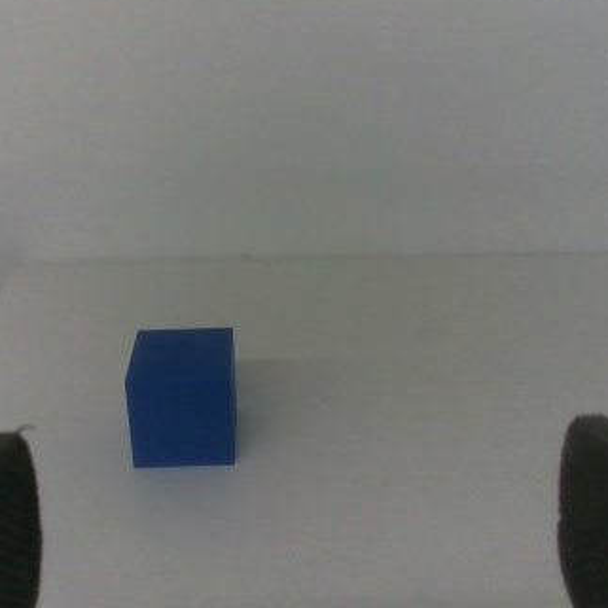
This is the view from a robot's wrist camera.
Is the blue cube at pixel (180, 387) less than 3 inches wide from edge to edge? True or false?
True
Say right or left: which way should the blue cube at pixel (180, 387) move to be centred horizontally in this photo?
Right
